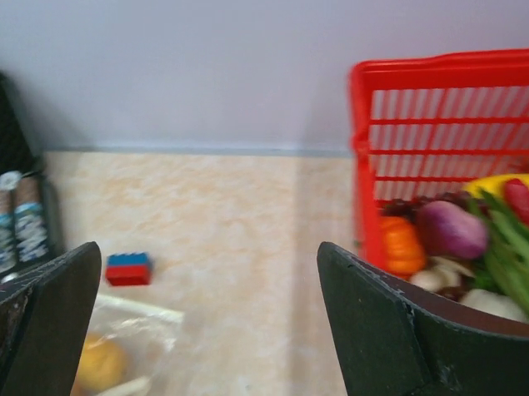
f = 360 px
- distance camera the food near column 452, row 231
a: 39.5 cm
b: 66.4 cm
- a
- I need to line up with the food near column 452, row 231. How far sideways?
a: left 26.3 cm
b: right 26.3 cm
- b
